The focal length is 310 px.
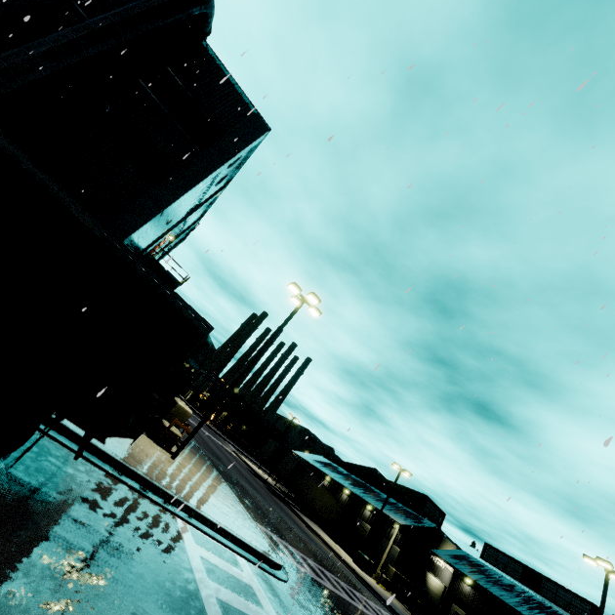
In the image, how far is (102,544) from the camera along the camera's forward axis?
540 cm

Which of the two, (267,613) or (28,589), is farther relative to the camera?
(267,613)

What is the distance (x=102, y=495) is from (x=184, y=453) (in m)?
10.4

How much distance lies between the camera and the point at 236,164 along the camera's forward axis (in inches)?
784

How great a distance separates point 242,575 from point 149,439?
730 centimetres

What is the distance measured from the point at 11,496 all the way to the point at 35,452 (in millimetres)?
1974

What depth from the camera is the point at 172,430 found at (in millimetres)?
14199

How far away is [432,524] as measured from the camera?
3608 cm

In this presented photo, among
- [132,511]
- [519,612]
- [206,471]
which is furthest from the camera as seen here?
[519,612]

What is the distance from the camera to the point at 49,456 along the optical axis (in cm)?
674

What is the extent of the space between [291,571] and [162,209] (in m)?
15.9

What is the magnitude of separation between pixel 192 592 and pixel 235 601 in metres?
1.50

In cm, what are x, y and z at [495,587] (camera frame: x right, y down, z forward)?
(1836, 2728, 3044)

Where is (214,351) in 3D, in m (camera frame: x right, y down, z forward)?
(-2.36, 1.11, 7.91)

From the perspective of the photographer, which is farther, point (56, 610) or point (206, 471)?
point (206, 471)

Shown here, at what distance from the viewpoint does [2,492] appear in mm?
4760

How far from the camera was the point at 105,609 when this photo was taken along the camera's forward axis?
420cm

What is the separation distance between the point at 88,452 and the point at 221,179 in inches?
663

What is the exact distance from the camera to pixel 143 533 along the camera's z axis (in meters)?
6.73

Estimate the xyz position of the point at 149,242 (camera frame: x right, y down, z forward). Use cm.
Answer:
(-1020, -423, 2024)

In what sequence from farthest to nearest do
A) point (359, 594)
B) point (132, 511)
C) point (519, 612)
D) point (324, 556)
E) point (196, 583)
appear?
1. point (519, 612)
2. point (324, 556)
3. point (359, 594)
4. point (132, 511)
5. point (196, 583)

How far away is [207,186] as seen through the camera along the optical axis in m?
19.7

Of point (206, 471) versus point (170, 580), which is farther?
point (206, 471)
